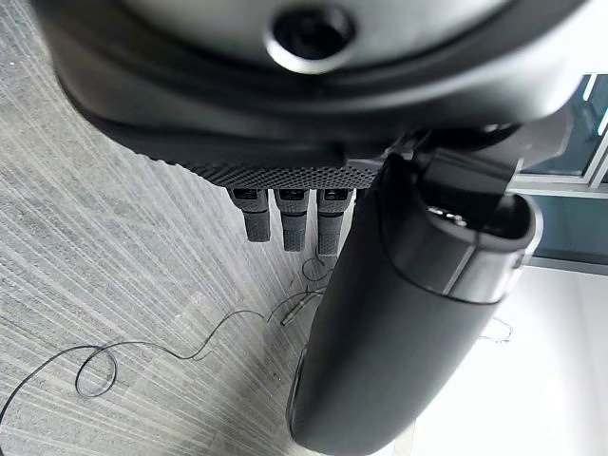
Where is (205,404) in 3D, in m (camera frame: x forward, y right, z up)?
(1.055, -0.412, -0.604)

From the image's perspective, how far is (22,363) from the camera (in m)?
0.603

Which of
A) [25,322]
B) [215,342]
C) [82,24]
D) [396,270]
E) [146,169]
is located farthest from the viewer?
[215,342]

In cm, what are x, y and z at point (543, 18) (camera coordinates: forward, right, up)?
(3.8, 3.1, 3.0)

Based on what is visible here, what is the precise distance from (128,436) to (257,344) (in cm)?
55.2

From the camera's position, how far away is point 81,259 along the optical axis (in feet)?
2.200

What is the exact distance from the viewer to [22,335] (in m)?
0.597

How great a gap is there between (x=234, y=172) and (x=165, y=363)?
1.014m

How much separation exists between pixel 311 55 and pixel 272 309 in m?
1.394

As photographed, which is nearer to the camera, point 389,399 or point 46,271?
point 389,399

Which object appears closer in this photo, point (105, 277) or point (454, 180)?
point (454, 180)

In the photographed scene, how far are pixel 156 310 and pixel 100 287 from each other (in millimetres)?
176

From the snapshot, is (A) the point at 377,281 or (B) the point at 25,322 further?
(B) the point at 25,322

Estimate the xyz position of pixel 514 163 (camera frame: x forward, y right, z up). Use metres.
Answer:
(0.058, 0.039, 0.015)

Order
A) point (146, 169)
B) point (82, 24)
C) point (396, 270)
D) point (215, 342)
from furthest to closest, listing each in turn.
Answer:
point (215, 342) > point (146, 169) > point (396, 270) > point (82, 24)

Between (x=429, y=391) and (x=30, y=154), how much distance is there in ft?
2.594

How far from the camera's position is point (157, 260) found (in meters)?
0.835

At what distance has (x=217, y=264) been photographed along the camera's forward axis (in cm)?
103.7

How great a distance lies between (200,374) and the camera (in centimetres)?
102.4

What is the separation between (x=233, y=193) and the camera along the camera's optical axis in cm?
13.2

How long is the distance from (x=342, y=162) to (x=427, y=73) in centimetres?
2.2

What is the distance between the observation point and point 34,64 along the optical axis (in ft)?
1.762

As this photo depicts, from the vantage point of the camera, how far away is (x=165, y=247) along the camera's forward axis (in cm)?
85.1
